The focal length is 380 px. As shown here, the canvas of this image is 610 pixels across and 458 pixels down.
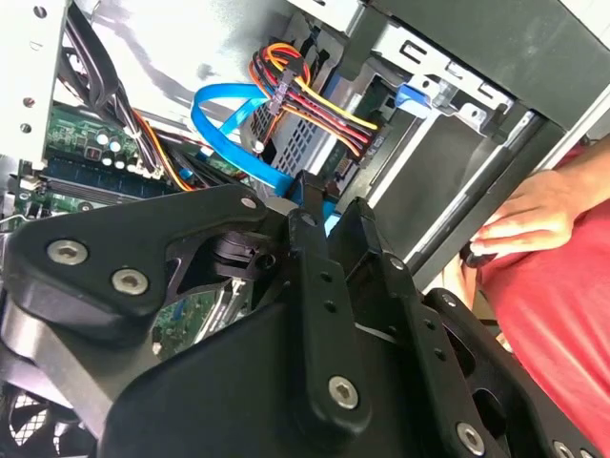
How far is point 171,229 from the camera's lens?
0.279 feet

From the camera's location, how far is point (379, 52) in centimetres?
14.7

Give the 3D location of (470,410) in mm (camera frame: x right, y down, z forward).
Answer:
(32, 35, 71)

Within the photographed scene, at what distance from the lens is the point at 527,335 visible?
63.6cm

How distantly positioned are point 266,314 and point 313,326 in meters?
0.012

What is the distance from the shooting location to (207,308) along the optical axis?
0.348 metres

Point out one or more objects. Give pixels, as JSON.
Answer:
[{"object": "coloured wires", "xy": [315, 94]}, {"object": "blue flat cable", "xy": [224, 109]}]

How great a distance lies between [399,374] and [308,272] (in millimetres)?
30

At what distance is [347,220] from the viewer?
0.148m

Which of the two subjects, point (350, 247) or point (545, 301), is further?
point (545, 301)

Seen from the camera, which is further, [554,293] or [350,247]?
[554,293]

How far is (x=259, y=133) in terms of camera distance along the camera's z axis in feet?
0.859

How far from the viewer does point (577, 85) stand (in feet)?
0.576

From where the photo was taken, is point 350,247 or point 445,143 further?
point 445,143

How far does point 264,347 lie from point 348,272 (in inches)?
2.35

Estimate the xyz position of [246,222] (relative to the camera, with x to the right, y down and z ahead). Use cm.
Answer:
(-1.6, -0.1, 10.4)

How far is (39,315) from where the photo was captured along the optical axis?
64 mm

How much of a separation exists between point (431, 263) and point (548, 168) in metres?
0.353
